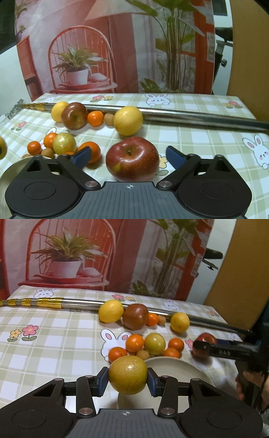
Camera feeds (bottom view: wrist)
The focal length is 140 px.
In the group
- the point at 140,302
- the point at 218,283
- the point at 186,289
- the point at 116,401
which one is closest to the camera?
the point at 116,401

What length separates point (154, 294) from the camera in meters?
0.764

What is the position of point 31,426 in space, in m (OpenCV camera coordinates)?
(-0.044, 0.041, 0.035)

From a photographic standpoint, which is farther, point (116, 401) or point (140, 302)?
point (140, 302)

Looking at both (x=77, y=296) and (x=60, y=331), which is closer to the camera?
(x=60, y=331)

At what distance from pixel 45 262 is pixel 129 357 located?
616mm

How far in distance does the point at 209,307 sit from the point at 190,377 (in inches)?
21.06

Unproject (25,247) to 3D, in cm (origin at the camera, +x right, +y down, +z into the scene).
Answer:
(-47.5, -37.2, 38.7)

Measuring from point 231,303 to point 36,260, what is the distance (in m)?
0.958

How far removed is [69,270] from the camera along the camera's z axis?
54.8 cm

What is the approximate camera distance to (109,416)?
54 mm

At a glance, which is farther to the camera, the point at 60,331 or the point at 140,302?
the point at 140,302

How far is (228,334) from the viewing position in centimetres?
46.7

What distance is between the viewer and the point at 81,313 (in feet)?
1.108

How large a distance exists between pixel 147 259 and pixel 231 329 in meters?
0.502

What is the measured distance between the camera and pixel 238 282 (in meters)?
0.510

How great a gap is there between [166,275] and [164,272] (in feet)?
0.079

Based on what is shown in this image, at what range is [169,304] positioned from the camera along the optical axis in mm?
513

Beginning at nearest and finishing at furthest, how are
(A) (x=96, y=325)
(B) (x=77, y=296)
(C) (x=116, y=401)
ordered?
(C) (x=116, y=401)
(A) (x=96, y=325)
(B) (x=77, y=296)

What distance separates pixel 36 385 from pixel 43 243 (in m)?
0.578

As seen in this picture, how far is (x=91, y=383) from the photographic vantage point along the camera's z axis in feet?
0.321

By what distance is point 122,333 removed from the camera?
1.041ft

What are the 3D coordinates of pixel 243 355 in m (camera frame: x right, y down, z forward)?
(0.191, 0.043, 0.181)
